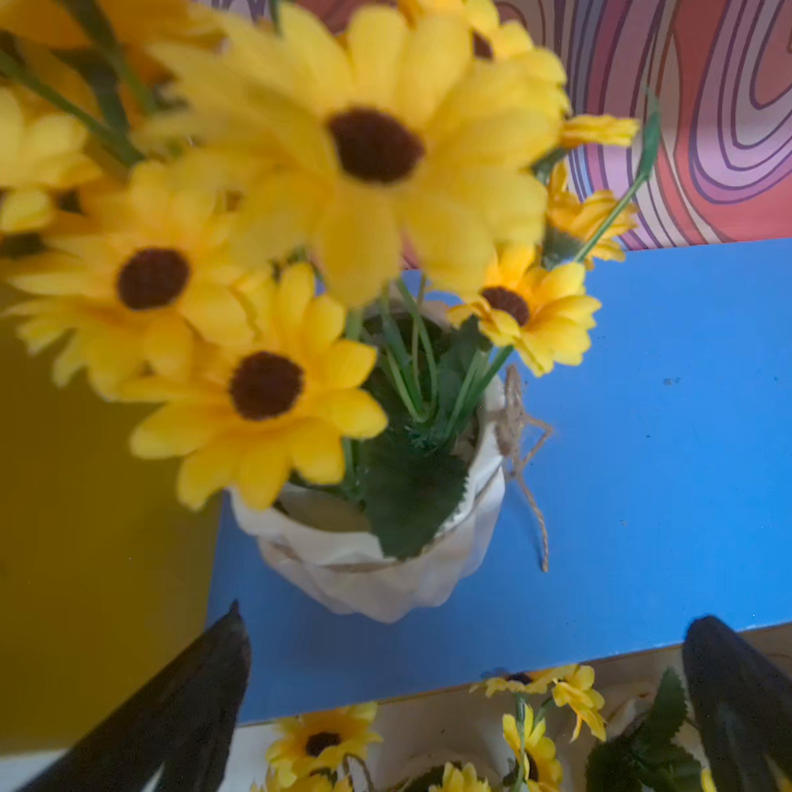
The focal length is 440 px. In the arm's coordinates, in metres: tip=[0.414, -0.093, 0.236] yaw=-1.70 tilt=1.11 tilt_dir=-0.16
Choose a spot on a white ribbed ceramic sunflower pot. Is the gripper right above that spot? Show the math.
White ribbed ceramic sunflower pot: at (330, 562)
Spot straight below the gripper: (451, 680)
Offset right in the picture ≈ -0.032 m
Offset up in the picture ≈ 0.017 m
Picture right, in the arm's axes = (cos(yaw), sin(yaw)) = (cos(-1.70), sin(-1.70)) = (-0.129, -0.992)
Picture up, in the arm's axes = (-sin(yaw), cos(yaw)) = (0.992, -0.129)
Move = offset right * picture right + offset up * picture up = -0.032 * (-0.129, -0.992) + 0.017 * (0.992, -0.129) = (0.021, 0.030) m
Goal = tip + move = (0.414, -0.093) + (0.021, 0.030) = (0.435, -0.063) m
Distance to move = sqrt(0.021^2 + 0.030^2) = 0.037 m
Lined up (within 0.02 m)? 0.037 >= 0.02, so no
